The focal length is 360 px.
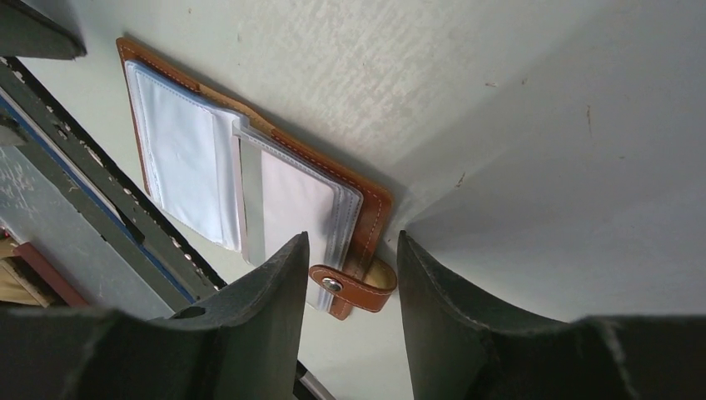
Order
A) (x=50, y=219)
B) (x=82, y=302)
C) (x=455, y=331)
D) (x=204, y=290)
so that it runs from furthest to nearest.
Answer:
(x=82, y=302) → (x=50, y=219) → (x=204, y=290) → (x=455, y=331)

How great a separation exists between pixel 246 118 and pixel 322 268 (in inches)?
2.84

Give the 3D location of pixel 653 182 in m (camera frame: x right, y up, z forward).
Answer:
(0.078, 0.005, 0.093)

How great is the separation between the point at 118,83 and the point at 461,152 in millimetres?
194

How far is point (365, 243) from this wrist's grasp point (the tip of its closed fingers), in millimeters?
6

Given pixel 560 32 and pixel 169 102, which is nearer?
pixel 560 32

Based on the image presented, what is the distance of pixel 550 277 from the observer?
0.124 m

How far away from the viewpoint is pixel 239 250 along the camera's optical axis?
207mm

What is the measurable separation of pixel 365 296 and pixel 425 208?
0.050 m

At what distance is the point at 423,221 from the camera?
14.0cm

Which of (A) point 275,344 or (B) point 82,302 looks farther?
(B) point 82,302

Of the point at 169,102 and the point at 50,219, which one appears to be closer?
the point at 169,102

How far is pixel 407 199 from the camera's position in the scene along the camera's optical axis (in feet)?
0.454

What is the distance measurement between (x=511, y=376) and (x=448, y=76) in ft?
0.275

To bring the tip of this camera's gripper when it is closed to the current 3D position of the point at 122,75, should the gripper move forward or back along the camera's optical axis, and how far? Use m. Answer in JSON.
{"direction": "forward", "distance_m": 0.043}

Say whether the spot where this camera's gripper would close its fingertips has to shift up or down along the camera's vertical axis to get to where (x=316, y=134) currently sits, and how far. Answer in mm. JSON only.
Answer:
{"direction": "up", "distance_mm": 43}

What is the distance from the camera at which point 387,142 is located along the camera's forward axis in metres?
0.129

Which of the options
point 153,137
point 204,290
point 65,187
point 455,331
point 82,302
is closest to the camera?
point 455,331

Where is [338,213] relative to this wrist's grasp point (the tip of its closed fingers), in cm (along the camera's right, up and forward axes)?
(-0.5, 1.2, -0.7)

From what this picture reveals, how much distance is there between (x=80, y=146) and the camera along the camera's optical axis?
0.271 m

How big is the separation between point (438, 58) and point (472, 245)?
0.224ft

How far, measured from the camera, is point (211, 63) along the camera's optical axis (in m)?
0.153

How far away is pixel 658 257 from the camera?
4.03 inches

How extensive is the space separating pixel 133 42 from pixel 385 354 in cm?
21.0

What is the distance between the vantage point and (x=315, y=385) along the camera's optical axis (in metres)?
0.284

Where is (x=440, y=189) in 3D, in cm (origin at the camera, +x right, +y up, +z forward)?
(3.0, 0.4, 12.8)

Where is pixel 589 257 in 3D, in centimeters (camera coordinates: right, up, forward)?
(7.4, -1.8, 11.3)
